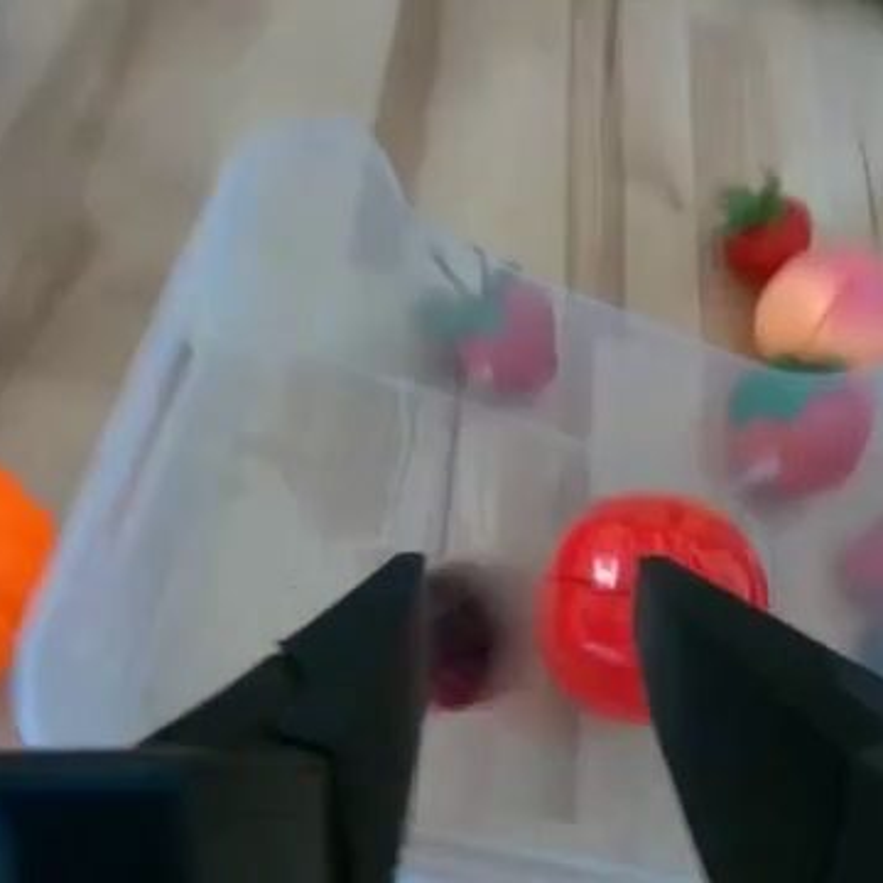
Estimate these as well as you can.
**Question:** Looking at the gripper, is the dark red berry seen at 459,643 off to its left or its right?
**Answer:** For the dark red berry seen at 459,643, it's left.

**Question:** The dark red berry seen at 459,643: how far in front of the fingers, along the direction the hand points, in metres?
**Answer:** About 0.09 m.

